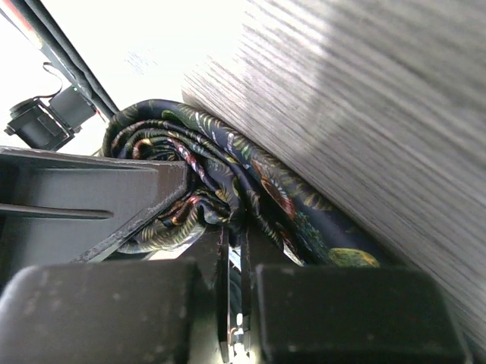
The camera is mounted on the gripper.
The fabric near (x=240, y=187) is how far from the camera? Roughly is fine. Answer: approx. 11 centimetres
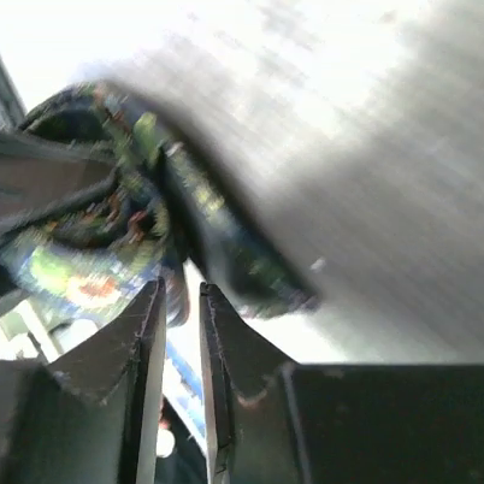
The fabric near (x=88, y=260) is how far from the camera? Roughly is fine. Answer: approx. 15 centimetres
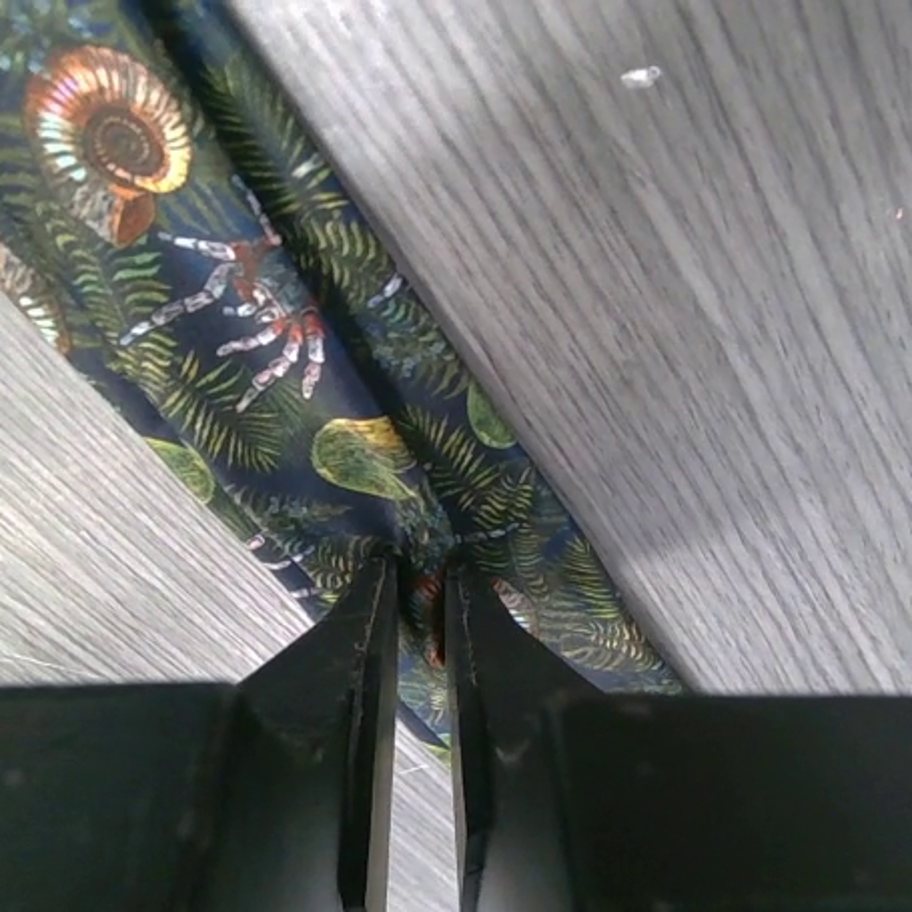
The fabric near (x=107, y=151) is how far from the camera? Roughly is fine. Answer: approx. 11 centimetres
